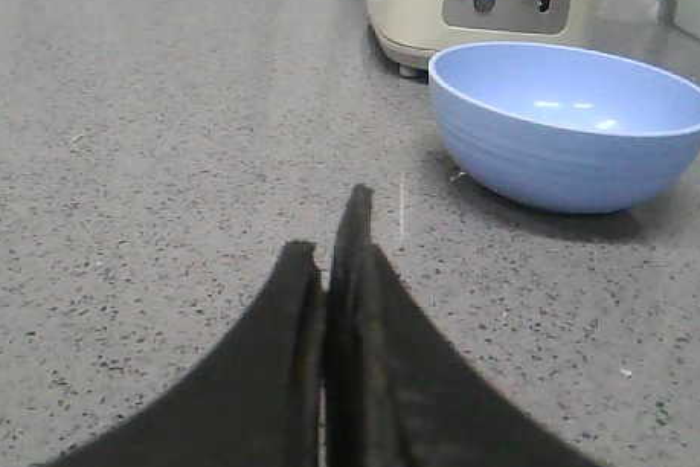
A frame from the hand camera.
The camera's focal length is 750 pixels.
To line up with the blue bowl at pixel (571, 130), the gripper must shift right.
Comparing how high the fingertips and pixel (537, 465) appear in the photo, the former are higher.
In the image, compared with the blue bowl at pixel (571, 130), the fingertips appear lower.
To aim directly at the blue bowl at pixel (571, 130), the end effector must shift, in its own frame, down.
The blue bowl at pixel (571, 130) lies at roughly 30.3cm from the camera.
